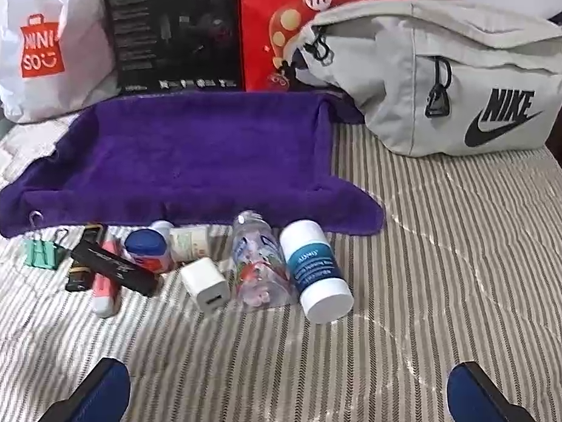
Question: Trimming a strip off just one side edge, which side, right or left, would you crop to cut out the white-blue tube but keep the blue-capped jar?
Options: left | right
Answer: right

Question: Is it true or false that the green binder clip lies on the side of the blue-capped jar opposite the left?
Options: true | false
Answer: false

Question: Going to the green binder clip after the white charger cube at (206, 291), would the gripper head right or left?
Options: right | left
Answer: left

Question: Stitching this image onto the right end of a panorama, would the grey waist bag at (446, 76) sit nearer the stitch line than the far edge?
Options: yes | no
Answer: no

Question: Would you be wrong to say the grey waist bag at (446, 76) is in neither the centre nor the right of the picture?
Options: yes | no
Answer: yes

